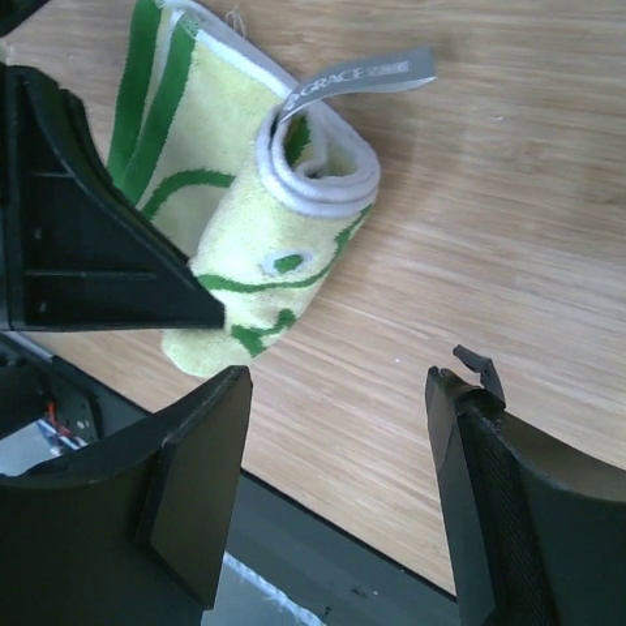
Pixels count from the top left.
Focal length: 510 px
1. Robot, how far are your fingertips from the towel at (261, 198) in cm? Reply in plain English.
The gap between the jaw tips and the towel at (261, 198) is about 7.5 cm.
2. Along the approach vector, what's the offset from the TCP to the grey label at (401, 71) in cm? Reply in plain English.
The grey label at (401, 71) lies ahead of the gripper tips, along the gripper axis, by 8.9 cm.
3. For alignment with the grey label at (401, 71), what lateral step should the arm take in cm? Reply in plain English.
Compared with the fingertips, the grey label at (401, 71) sits off to the side by 2.1 cm right.
